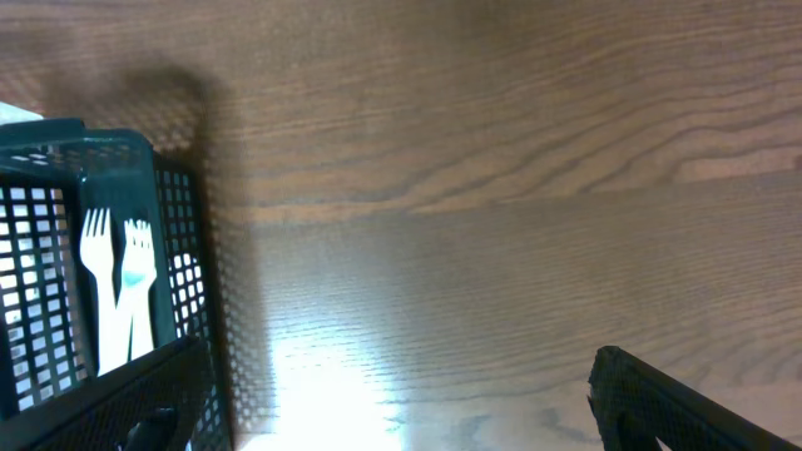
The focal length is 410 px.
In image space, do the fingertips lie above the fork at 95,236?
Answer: No.
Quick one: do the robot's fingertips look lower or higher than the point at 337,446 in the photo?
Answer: In the photo, the robot's fingertips appear higher than the point at 337,446.
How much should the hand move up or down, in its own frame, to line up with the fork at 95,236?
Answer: Shift 0.077 m down.
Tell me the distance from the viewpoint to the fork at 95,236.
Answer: 0.335 m, roughly.
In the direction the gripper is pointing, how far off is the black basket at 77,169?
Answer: 0.235 m ahead.
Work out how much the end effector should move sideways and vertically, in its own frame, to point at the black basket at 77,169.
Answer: Go 0.256 m left and 0.023 m down.
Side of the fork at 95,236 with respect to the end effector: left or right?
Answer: From what I can see, left.
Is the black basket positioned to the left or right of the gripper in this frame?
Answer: From what I can see, left.
